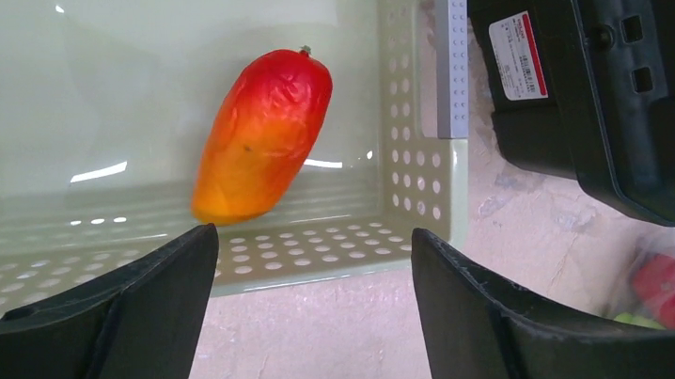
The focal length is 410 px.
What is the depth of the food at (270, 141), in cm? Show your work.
Actual size ≈ 5.1 cm
Opposite edges: (216, 116), (305, 158)
Size in pixels = √((305 − 216)² + (158 − 116)²) = 98 px
Distance from the camera = focal length × actual size ÷ size in pixels = 410 × 5.1 ÷ 98 = 21.3 cm
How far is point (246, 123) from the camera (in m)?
0.199
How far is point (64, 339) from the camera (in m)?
0.063
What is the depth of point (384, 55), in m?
0.271
